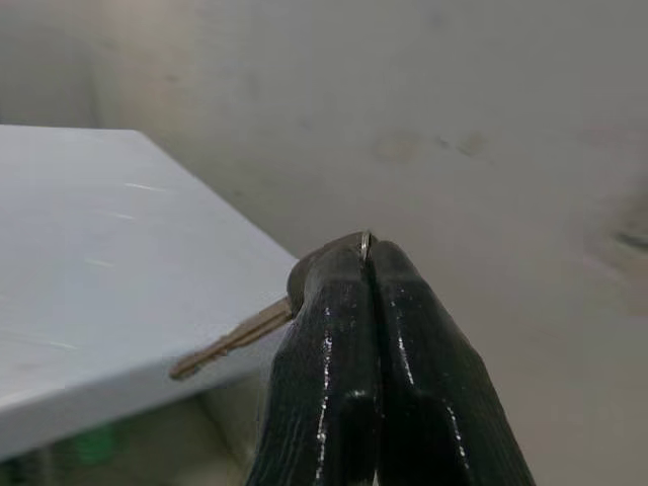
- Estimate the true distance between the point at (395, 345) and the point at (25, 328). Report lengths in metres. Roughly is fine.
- 0.34 m.
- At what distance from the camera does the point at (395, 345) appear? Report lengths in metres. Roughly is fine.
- 0.06 m.
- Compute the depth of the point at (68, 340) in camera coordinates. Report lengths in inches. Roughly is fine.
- 12 in.
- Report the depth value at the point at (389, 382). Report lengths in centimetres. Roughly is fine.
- 6 cm.
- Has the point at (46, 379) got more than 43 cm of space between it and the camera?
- No.
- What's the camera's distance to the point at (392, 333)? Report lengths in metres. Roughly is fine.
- 0.07 m.
